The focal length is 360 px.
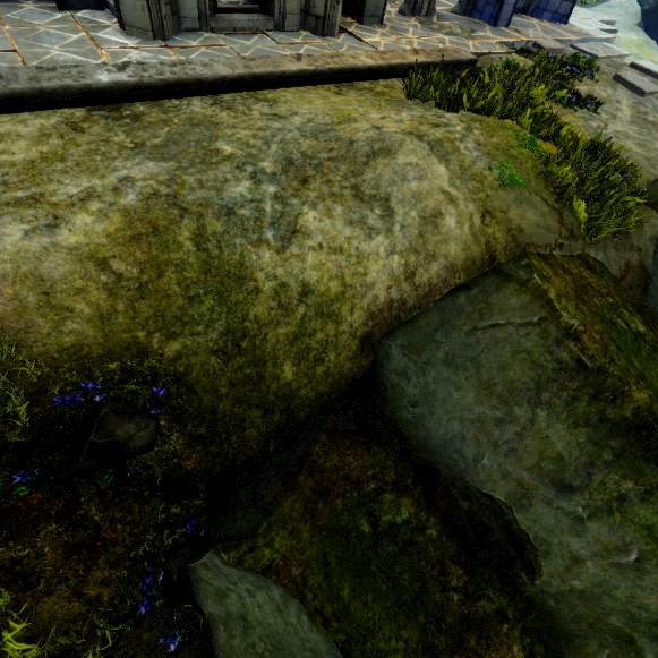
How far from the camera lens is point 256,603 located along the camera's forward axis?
127 inches

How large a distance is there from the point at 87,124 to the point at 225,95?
2190 millimetres

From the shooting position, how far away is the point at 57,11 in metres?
6.65

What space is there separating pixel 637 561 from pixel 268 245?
4.39 metres

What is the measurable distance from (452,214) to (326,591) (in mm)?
4311

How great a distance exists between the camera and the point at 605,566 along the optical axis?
2.76 meters

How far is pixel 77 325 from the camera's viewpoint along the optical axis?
3429mm

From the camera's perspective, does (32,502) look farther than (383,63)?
No

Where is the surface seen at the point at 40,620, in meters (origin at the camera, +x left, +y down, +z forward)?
(2.39, 2.41, 2.89)

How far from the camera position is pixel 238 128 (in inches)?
203

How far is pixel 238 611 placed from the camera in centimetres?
340

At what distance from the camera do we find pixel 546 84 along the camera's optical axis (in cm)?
868

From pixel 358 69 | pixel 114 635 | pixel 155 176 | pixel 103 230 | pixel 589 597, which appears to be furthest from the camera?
pixel 358 69

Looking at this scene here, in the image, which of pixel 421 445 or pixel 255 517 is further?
pixel 421 445

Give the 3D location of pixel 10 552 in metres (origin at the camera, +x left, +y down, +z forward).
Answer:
(2.48, 1.74, 2.73)

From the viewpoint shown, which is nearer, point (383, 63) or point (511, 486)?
point (511, 486)

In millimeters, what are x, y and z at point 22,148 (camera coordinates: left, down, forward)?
(3595, -2100, 4294)

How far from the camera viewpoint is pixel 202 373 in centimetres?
383

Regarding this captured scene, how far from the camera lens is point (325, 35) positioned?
8195mm

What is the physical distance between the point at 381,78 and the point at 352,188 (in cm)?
439

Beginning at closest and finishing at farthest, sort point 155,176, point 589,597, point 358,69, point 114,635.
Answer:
point 589,597, point 114,635, point 155,176, point 358,69

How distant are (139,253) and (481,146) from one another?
190 inches

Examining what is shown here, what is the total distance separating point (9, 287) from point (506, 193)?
5.79 meters
